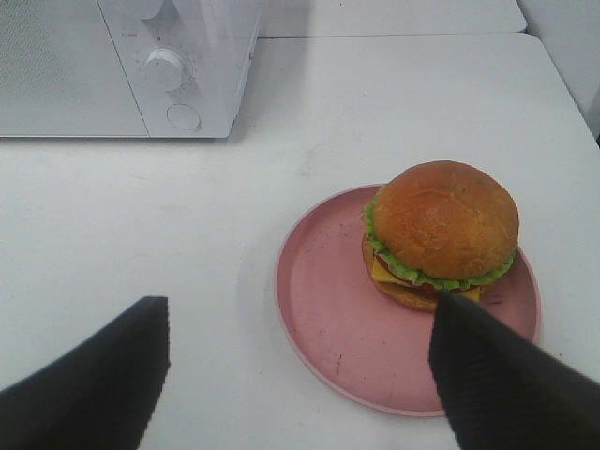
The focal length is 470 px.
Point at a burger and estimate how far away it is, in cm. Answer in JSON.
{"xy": [442, 222], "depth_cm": 32.9}
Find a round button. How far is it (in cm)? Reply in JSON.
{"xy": [182, 116], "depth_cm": 51.1}
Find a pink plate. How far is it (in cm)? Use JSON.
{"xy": [359, 339], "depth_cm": 37.2}
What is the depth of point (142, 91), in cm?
49.0
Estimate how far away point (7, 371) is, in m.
0.374
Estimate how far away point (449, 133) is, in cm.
53.7
